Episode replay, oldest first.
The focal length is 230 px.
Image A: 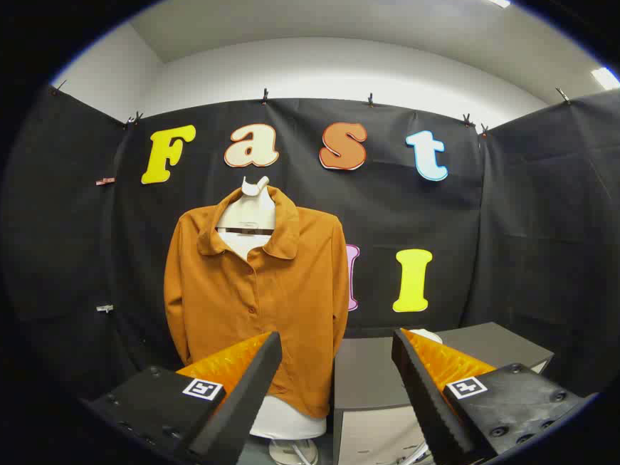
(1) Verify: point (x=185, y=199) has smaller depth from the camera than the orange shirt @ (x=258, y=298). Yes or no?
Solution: No.
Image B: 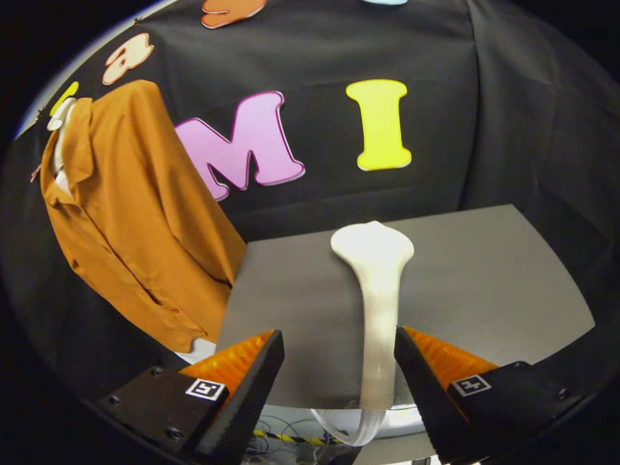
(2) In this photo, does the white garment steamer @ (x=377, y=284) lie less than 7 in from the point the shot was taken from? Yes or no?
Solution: No.
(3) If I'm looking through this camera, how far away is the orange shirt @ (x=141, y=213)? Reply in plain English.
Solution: That's 9.4 in.
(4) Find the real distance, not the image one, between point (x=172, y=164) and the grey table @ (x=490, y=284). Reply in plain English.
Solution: Straight line: 17.0 in.
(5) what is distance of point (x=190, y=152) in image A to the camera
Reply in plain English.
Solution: 34.9 in.
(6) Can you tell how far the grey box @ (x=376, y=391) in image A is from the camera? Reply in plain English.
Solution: I'd estimate 12.8 in.
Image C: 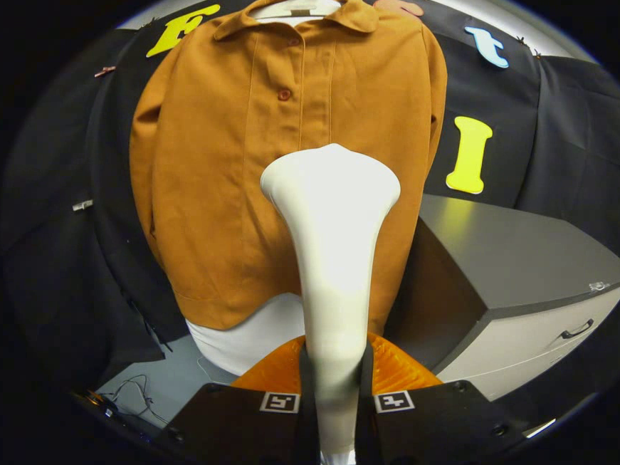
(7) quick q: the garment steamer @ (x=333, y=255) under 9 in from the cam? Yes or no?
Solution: Yes.
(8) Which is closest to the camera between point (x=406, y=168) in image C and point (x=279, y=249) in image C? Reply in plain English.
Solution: Point (x=406, y=168) in image C is the nearer one.
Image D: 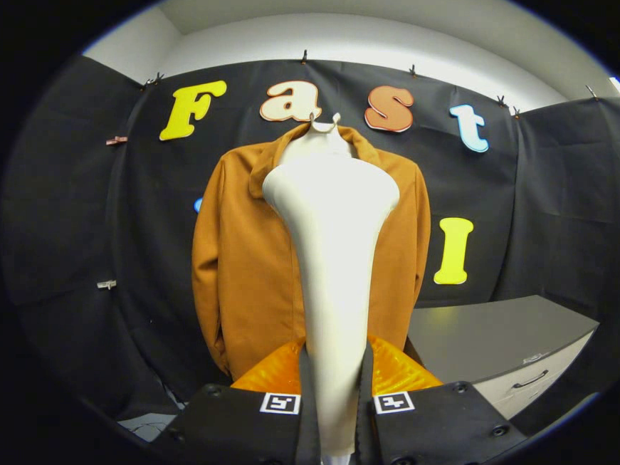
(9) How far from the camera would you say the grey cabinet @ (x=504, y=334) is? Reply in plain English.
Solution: I'd say 12.0 in.
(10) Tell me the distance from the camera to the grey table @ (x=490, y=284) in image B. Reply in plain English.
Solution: Roughly 8.9 in from the viewpoint.
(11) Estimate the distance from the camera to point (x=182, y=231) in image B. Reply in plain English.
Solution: Maybe 10.6 in.
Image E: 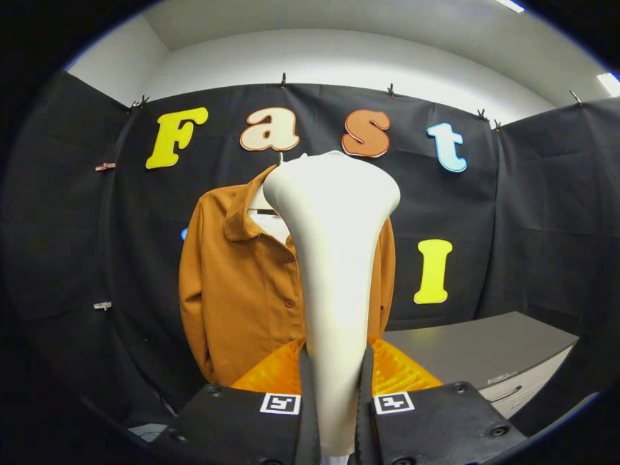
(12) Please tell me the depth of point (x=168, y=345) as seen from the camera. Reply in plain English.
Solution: Somewhere near 30.5 in.
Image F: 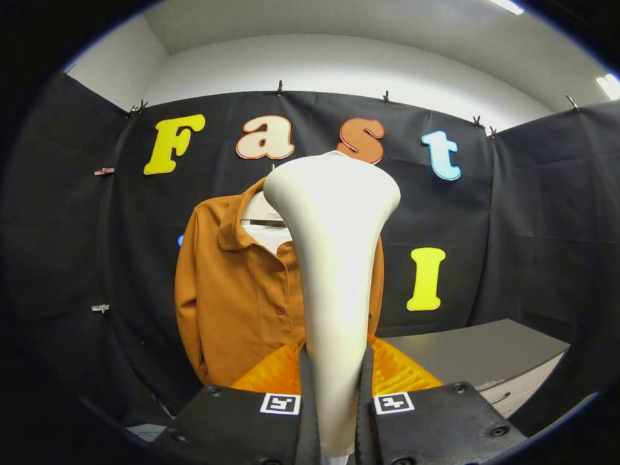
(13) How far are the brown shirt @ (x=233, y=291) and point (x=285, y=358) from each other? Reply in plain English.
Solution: Around 14.0 in, point to point.
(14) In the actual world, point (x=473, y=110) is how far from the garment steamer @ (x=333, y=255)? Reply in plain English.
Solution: Around 58.6 in, point to point.
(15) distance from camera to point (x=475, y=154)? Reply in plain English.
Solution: Close to 34.7 in.
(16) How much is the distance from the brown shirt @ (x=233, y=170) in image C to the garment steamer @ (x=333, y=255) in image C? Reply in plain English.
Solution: Close to 8.2 in.
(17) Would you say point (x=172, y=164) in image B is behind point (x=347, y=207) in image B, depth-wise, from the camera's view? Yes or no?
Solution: No.
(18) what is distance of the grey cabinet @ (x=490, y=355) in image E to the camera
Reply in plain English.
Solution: It's roughly 12.5 in from the lens.
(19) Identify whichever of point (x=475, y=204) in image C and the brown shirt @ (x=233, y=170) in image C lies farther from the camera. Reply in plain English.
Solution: That's point (x=475, y=204) in image C.
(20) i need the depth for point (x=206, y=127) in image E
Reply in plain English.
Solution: I'd estimate 32.2 in.
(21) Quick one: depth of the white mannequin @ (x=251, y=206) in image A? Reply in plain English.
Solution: Roughly 20.1 in from the viewpoint.
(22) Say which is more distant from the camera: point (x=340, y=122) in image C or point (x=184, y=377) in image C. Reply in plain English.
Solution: Point (x=184, y=377) in image C sits farther back.
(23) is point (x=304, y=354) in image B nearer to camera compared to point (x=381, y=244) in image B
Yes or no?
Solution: Yes.
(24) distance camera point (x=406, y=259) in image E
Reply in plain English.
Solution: Roughly 34.0 in.
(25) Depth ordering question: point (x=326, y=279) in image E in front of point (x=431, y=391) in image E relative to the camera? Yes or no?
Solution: No.
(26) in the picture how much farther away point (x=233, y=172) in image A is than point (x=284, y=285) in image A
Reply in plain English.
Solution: My estimate is 16.7 in.
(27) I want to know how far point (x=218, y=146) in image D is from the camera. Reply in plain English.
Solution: Its depth is about 30.1 in.
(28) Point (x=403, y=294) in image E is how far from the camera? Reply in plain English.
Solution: Looks like 34.2 in.
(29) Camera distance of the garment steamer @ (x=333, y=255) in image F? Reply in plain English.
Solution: It's about 4.3 in away.
